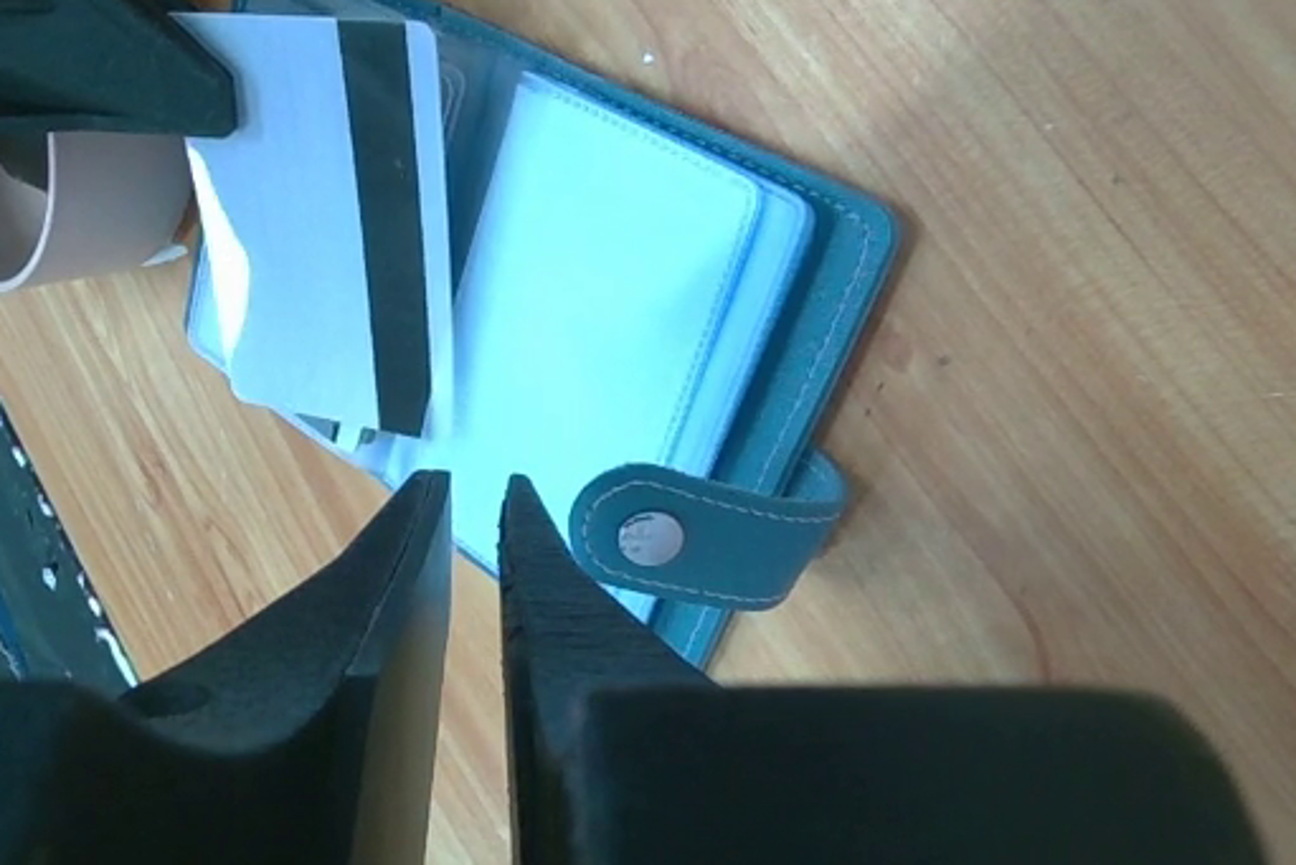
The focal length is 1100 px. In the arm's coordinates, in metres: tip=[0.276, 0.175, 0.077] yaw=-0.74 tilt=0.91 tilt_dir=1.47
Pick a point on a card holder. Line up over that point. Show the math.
Card holder: at (698, 541)
Where the gripper would land: (659, 424)
Offset right in the image ~ 0.020 m
Offset up in the image ~ -0.010 m
Image right, in the arm's axes = (cos(yaw), sin(yaw)) = (cos(-0.74), sin(-0.74)) = (0.738, -0.674)
Image up, in the arm's axes = (-sin(yaw), cos(yaw)) = (0.674, 0.738)
Move = offset right * image right + offset up * image up = 0.020 * (0.738, -0.674) + (-0.010) * (0.674, 0.738) = (0.008, -0.021) m
Goal = tip + move = (0.276, 0.175) + (0.008, -0.021) = (0.284, 0.154) m
Distance to move = sqrt(0.008**2 + (-0.021)**2) = 0.022 m
Lined up before moving (within 0.02 m)? 0.022 >= 0.02, so no
